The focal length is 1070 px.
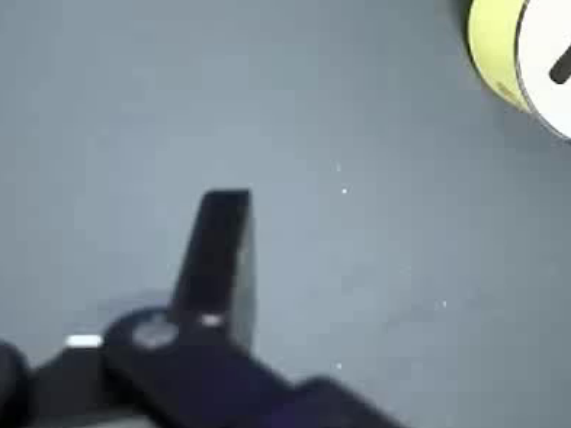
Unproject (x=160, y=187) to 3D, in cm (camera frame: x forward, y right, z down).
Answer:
(54.0, -6.2, -1.4)

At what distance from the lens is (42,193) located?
0.531 meters

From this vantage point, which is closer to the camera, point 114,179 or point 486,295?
point 114,179

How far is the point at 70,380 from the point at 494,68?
42.0 cm

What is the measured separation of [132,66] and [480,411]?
27.0 cm

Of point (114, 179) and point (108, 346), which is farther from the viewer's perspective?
point (114, 179)

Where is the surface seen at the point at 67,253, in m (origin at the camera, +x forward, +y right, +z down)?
(0.541, -0.108, 0.018)

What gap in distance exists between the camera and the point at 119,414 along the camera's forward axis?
0.373ft

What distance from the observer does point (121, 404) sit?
113 mm

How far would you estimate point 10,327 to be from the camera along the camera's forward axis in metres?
0.547

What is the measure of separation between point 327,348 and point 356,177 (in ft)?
0.310

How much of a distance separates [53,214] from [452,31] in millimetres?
221

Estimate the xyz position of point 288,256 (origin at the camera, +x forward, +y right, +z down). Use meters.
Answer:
(0.561, 0.002, 0.021)

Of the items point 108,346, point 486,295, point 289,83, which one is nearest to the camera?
point 108,346

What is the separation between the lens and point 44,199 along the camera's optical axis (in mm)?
532

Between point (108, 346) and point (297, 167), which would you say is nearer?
point (108, 346)

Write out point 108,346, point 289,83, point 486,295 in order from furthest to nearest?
point 486,295
point 289,83
point 108,346

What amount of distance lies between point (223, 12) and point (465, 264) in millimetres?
190

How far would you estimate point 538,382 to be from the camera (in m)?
0.603

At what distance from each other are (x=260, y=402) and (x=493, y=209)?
0.486 metres

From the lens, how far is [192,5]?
0.516 meters

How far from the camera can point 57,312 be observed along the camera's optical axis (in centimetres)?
54.9

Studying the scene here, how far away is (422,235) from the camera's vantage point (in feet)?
1.868
